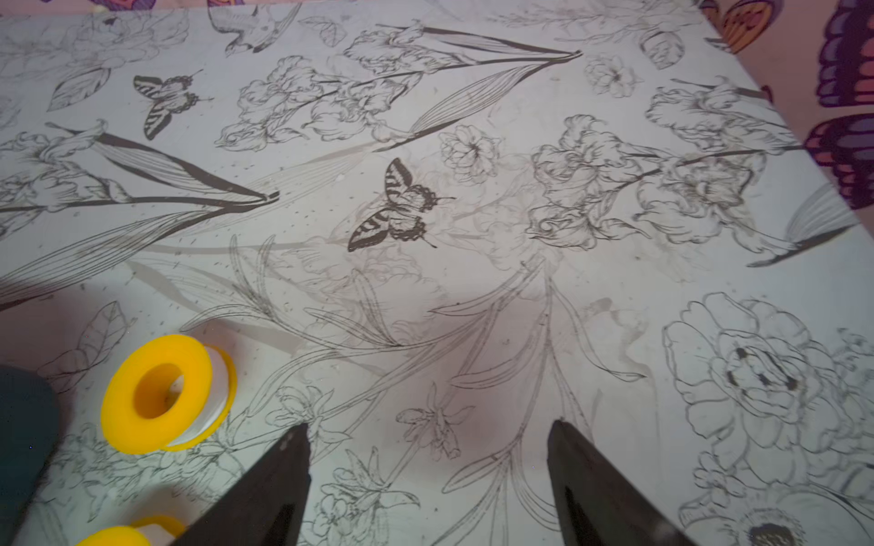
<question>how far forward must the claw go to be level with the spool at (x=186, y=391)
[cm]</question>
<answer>Around 5.8 cm forward.</answer>
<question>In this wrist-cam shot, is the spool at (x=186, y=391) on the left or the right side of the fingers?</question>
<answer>Left, judging by the image.</answer>
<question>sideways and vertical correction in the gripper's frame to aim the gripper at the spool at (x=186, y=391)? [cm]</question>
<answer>Move the gripper 13.3 cm left and 4.3 cm down.</answer>
